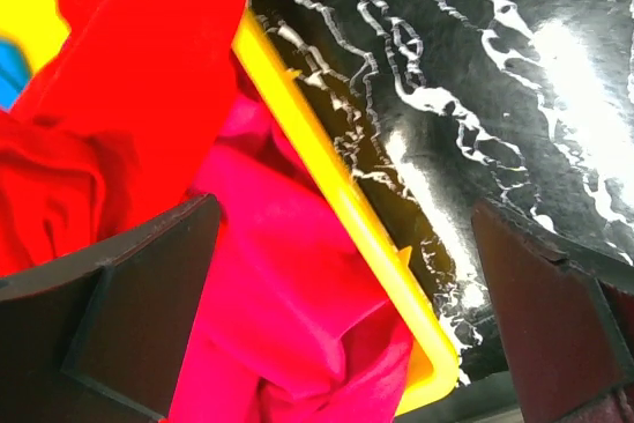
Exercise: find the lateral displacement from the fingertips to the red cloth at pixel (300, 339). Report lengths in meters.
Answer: left: 0.024 m
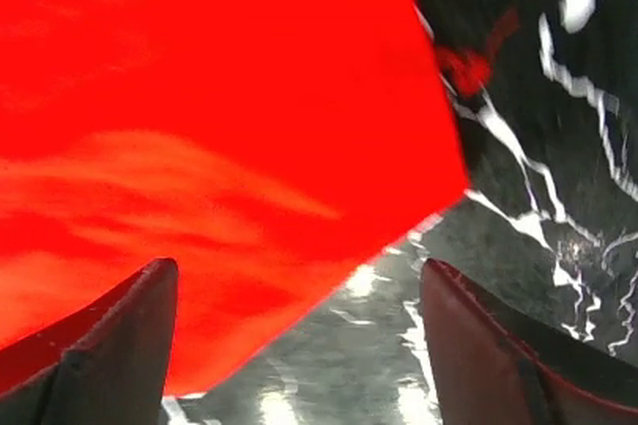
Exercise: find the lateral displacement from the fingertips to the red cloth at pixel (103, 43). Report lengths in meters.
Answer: left: 0.061 m
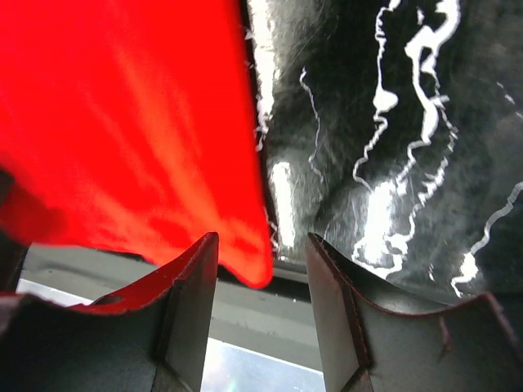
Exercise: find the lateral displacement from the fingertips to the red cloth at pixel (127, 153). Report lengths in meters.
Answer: left: 0.065 m
